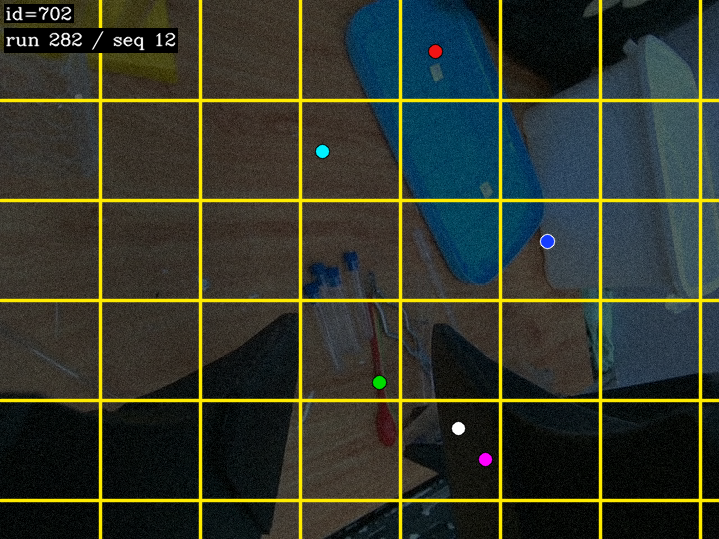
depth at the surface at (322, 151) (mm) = 414
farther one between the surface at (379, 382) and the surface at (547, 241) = surface at (547, 241)
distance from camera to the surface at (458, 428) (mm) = 102
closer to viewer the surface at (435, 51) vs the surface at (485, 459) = surface at (485, 459)
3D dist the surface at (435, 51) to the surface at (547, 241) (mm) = 312
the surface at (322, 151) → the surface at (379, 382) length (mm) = 227
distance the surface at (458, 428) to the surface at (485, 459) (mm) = 24
